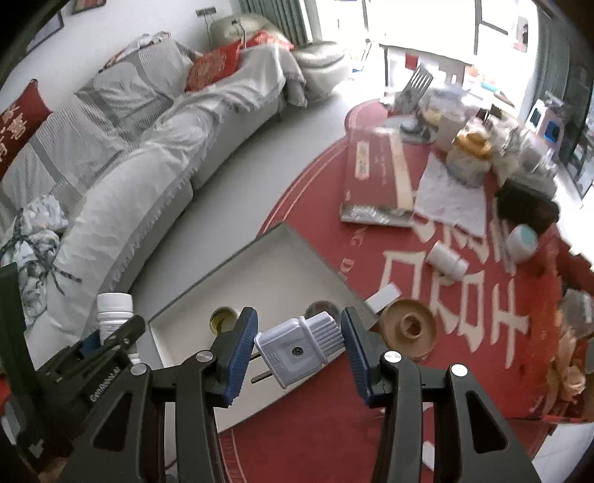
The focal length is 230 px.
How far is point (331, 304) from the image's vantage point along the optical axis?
284mm

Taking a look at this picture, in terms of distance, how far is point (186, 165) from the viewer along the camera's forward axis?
80.9 centimetres

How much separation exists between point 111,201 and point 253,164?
84.2 cm

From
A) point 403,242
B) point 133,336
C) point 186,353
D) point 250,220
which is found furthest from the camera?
point 250,220

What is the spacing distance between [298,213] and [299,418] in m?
0.333

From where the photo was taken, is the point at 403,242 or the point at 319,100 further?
the point at 319,100

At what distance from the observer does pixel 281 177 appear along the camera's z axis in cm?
116.1

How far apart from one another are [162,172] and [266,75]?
82.7cm

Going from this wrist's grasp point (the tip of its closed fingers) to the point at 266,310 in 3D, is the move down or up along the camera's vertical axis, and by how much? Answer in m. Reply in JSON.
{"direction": "down", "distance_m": 0.045}

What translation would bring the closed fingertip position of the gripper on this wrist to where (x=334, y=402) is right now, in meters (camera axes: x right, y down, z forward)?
(0.043, 0.150, 0.114)

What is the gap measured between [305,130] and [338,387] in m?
1.503

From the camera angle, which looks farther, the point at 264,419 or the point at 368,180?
the point at 368,180

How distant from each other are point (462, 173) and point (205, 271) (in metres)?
0.961

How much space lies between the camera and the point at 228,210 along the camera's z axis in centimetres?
109.3

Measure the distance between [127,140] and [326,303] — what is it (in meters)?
1.366

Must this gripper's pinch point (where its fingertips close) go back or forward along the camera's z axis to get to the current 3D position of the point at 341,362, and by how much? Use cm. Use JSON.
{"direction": "forward", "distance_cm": 14.0}

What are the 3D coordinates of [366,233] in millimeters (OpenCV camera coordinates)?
(110, -34, 364)

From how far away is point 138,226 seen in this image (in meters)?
0.695

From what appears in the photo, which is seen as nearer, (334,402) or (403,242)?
(334,402)

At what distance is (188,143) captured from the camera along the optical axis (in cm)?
78.3

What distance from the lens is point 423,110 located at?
462mm

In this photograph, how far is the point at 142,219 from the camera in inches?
27.65

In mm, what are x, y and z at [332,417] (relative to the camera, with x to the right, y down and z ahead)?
(41, 204, 233)

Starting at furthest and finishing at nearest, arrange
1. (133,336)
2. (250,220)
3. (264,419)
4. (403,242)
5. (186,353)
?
1. (250,220)
2. (403,242)
3. (186,353)
4. (264,419)
5. (133,336)

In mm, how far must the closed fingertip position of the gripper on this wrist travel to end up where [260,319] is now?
203

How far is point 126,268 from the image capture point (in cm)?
68.1

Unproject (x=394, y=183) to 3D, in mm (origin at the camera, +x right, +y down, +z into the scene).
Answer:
(174, -130, 382)
